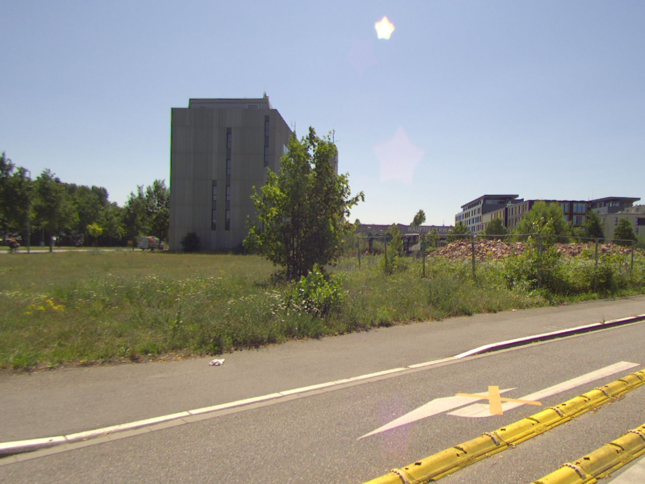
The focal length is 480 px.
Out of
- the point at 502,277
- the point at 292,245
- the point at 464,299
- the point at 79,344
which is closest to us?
the point at 79,344

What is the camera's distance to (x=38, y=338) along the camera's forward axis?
22.8 ft

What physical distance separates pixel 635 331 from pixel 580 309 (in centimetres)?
288

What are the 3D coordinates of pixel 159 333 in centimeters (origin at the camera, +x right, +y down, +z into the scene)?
(-243, 133, 744)

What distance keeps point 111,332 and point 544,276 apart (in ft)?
38.6

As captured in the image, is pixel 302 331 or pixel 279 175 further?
pixel 279 175

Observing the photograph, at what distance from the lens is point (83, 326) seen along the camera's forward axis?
7.28m

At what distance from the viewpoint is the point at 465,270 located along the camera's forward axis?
1823 centimetres

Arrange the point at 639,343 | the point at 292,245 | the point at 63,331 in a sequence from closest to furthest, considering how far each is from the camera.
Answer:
the point at 63,331
the point at 639,343
the point at 292,245

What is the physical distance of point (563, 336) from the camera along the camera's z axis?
8.50 meters

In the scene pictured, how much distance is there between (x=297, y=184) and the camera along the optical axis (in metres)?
15.8

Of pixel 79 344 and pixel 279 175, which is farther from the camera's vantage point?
pixel 279 175

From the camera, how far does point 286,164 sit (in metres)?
17.2

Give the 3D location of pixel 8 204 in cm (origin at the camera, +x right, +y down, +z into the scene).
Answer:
(-3329, -382, 5444)

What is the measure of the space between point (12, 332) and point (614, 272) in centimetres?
1755

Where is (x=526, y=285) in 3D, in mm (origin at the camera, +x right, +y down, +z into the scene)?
(5797, 1194, 13298)

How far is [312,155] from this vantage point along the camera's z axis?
1638 cm

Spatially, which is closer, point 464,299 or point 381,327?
point 381,327

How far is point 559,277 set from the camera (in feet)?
48.3

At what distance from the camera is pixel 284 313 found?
341 inches

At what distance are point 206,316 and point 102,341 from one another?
2.09m

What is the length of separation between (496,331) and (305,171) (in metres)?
9.86

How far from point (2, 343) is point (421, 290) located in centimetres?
1005
